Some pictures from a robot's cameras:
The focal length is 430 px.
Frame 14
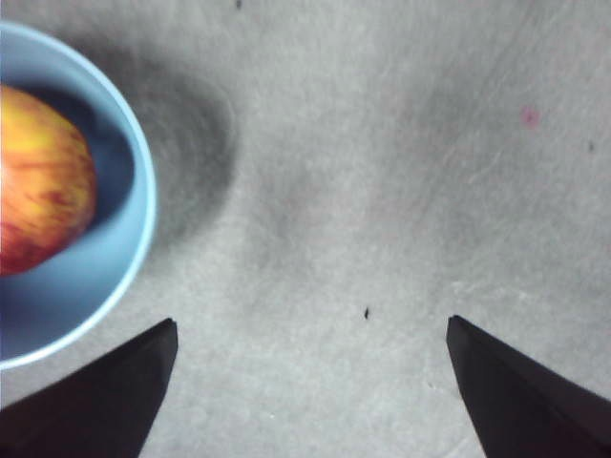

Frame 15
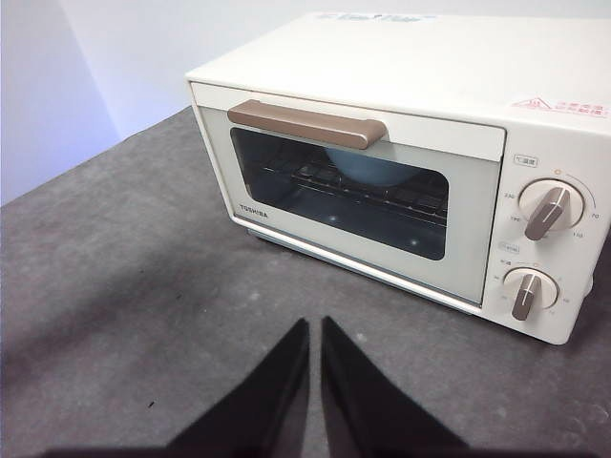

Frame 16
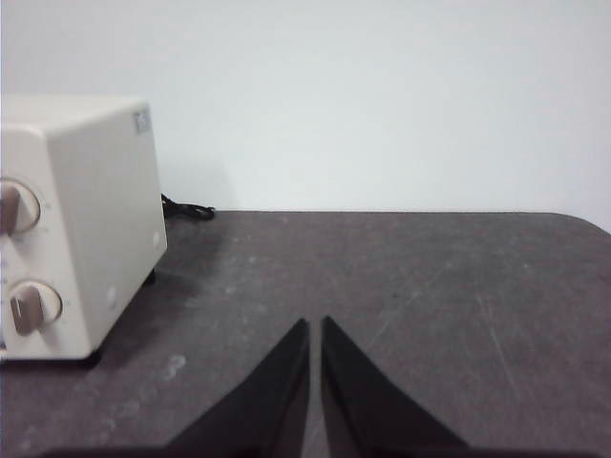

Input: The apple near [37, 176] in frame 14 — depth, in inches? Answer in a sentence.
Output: It's 5.6 in away.
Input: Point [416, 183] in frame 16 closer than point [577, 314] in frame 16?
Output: no
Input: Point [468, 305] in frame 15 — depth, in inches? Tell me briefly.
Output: Maybe 14.4 in.
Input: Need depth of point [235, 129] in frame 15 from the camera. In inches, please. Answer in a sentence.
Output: It's about 16.5 in away.
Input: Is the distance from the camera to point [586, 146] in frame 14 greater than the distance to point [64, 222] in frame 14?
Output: yes
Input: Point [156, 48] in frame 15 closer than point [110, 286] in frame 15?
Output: no
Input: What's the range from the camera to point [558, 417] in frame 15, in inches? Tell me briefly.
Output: About 12.4 in from the camera.
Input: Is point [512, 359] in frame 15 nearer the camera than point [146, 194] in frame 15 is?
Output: yes
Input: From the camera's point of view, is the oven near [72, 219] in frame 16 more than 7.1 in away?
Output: yes
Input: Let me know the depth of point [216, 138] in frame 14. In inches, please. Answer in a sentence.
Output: I'd say 8.2 in.
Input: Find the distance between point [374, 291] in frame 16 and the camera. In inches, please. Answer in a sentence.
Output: That's 19.5 in.
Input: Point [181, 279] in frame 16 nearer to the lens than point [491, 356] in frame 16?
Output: no
